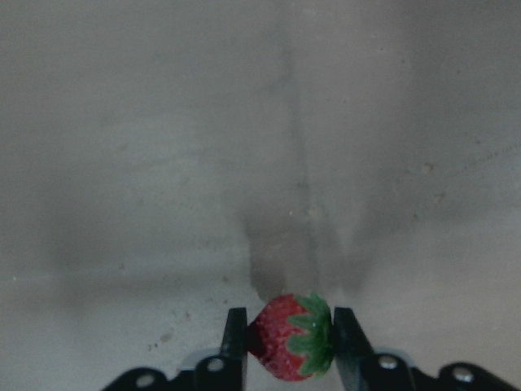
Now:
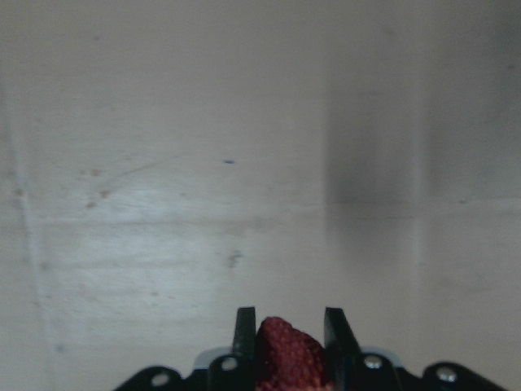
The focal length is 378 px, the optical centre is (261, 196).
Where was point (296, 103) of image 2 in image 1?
out of view
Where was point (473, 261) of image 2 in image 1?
out of view
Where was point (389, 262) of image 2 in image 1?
out of view
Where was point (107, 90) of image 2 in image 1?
[453, 41]
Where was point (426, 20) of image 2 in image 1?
out of view
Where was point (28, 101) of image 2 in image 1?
[331, 73]
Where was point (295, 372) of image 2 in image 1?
moved
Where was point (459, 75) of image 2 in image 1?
out of view
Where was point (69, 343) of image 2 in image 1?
out of view
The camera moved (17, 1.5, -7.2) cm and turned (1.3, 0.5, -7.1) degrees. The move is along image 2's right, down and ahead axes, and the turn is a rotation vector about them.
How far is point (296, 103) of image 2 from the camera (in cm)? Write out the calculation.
Same point in image 1: out of view, so can't triangulate
Depth: about 21.7 cm
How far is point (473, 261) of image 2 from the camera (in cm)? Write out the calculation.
Same point in image 1: out of view, so can't triangulate
Depth: about 23.0 cm
